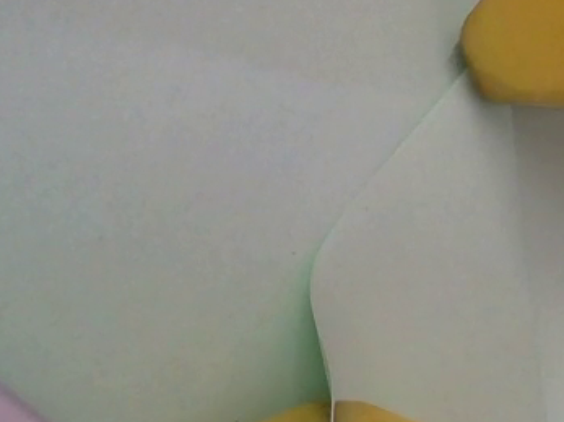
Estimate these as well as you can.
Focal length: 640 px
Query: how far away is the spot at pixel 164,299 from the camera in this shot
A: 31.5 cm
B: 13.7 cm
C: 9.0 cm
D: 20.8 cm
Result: C
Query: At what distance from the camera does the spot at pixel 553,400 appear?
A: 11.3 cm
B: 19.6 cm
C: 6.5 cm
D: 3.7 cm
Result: A
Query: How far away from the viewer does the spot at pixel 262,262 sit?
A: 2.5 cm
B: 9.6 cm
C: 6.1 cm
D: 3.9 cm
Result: B
